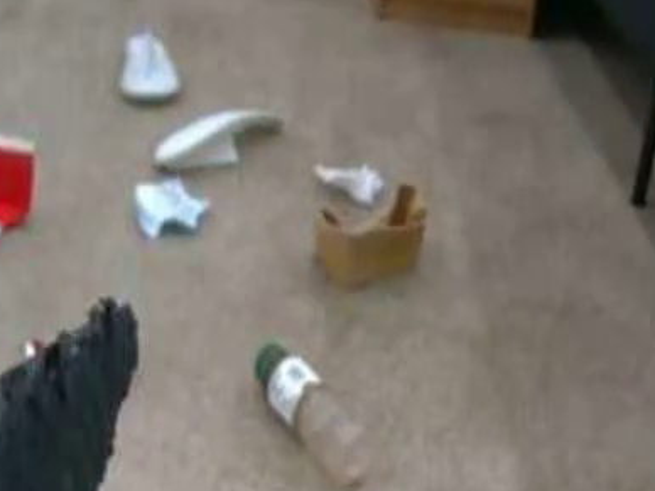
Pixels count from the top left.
**Question:** Tell me whether point (216, 361) is closer to the camera than point (576, 291).
(A) Yes
(B) No
**Answer:** A

**Question:** which of point (194, 339) and point (355, 17) does the camera see from farther away
(A) point (194, 339)
(B) point (355, 17)
**Answer:** B

**Question:** I want to know how far point (235, 297) is from the camera.
(A) 2.65 m
(B) 1.73 m
(C) 4.06 m
(D) 1.13 m
**Answer:** D

**Question:** Tell me the distance from the camera to point (508, 27).
(A) 2.12 m
(B) 1.37 m
(C) 0.88 m
**Answer:** A

**Question:** Camera distance of point (436, 174)?
(A) 0.77 m
(B) 1.47 m
**Answer:** B

**Question:** If you stretched a string from point (194, 339) straight to point (436, 174), how long would it be?
(A) 2.38 m
(B) 0.29 m
(C) 1.18 m
(D) 0.58 m
**Answer:** D

